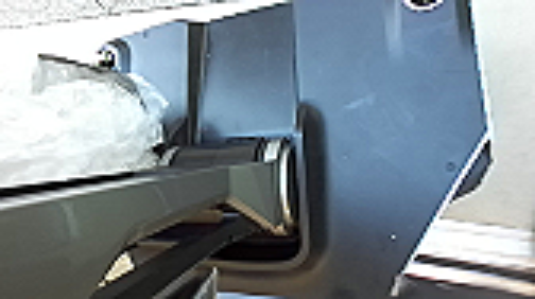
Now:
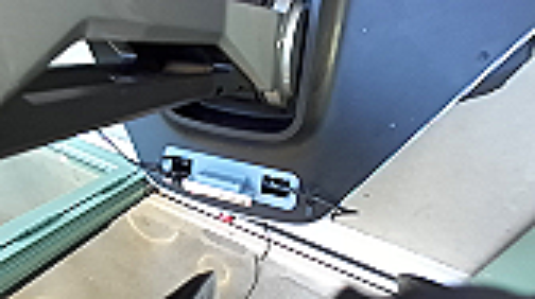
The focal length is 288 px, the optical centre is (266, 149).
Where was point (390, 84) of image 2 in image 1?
[380, 200]
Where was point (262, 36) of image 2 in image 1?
[259, 187]
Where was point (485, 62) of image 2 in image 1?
[455, 170]
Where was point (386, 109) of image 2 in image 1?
[384, 223]
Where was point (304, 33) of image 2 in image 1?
[294, 167]
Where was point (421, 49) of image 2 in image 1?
[398, 166]
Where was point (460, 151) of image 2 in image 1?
[468, 235]
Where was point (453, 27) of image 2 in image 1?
[418, 145]
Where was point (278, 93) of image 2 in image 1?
[282, 226]
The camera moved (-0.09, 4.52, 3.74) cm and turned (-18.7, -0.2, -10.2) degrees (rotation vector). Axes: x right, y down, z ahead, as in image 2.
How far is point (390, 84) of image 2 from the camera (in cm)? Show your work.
In image 1: (380, 200)
Lens distortion: small
With the camera's turn undone = (380, 200) rotated by (18.7, 0.2, 10.2) degrees = (377, 125)
Shift in y = 125 - 84 = 41 px
Pixels from centre = 125 - 149 = -24 px
Depth = (focal length × move down - pixels from centre × move ahead) / shift = (288 × 4.52 - (-24) × 3.74) / 41 = (1301.76 - (-89.76)) / 41 = 1391.52 / 41 = 33.9 cm
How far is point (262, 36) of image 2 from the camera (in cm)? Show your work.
In image 1: (259, 187)
Lens distortion: small
With the camera's turn undone = (259, 187) rotated by (18.7, 0.2, 10.2) degrees = (262, 91)
Shift in y = 91 - 36 = 55 px
Pixels from centre = 91 - 149 = -58 px
Depth = (focal length × move down - pixels from centre × move ahead) / shift = (288 × 4.52 - (-58) × 3.74) / 55 = (1301.76 - (-216.92)) / 55 = 1518.68 / 55 = 27.6 cm
